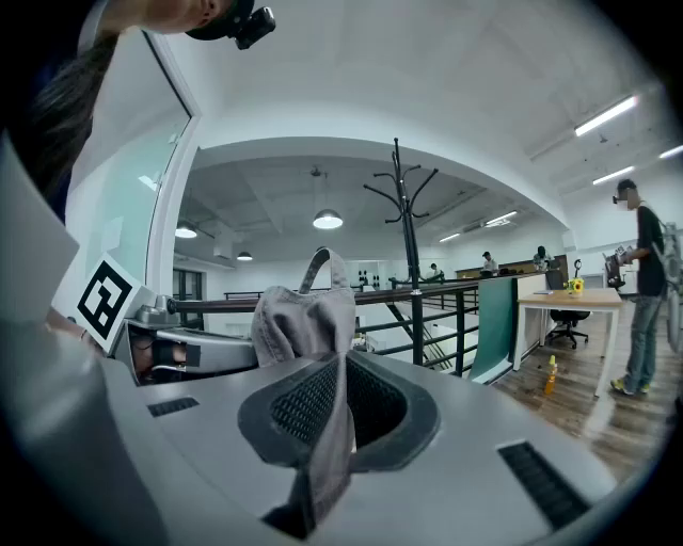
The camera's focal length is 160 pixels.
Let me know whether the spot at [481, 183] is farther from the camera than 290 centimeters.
no
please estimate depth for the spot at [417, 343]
approximately 67 centimeters
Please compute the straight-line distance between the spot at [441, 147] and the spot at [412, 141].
approximately 35 centimeters
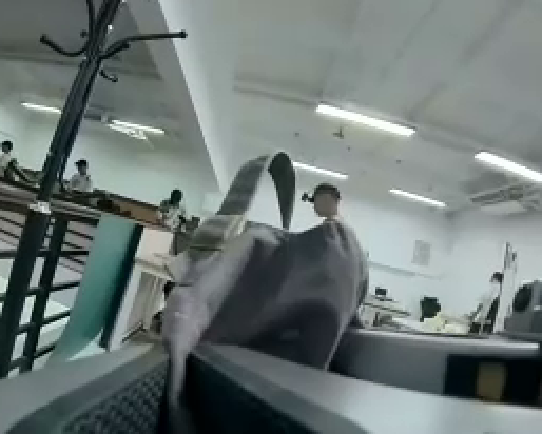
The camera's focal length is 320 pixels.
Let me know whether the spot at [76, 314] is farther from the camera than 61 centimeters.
yes
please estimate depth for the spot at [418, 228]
approximately 712 centimeters
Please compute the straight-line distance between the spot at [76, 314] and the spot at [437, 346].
approximately 154 centimeters
